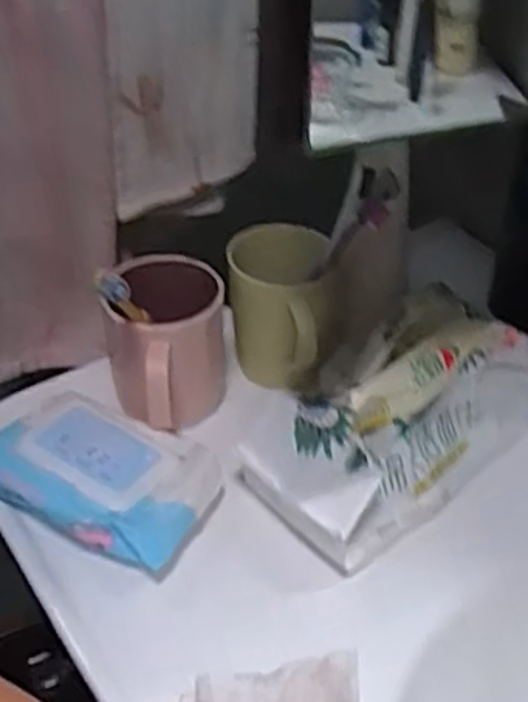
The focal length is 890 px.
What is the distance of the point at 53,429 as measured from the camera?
584mm

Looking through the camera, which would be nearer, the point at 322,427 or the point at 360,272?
the point at 322,427

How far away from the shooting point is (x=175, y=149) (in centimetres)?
67.0

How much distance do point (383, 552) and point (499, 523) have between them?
0.297 ft

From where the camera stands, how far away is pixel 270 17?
613 millimetres

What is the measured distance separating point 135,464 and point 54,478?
50 mm

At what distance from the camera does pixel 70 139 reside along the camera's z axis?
0.613 metres

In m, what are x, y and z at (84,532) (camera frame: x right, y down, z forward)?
(-0.109, 0.111, 0.543)

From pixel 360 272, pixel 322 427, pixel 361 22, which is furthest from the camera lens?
pixel 361 22

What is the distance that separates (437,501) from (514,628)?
0.098 metres

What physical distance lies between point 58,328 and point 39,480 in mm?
174

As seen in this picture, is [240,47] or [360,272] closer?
[240,47]

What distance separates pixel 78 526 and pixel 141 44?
0.326 m

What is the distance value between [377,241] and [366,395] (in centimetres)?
19.3

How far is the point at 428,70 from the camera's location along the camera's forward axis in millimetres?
1030

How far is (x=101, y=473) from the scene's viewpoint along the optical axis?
0.558 metres

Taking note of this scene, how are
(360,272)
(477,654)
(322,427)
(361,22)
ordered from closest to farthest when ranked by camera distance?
1. (322,427)
2. (477,654)
3. (360,272)
4. (361,22)

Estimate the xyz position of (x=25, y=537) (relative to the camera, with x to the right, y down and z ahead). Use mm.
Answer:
(-153, 120, 576)

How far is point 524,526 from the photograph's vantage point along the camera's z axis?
1.977ft

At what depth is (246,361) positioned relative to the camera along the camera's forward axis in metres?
0.678

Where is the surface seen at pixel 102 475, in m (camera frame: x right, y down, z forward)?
(-0.100, 0.078, 0.556)

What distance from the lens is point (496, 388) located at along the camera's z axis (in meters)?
0.642
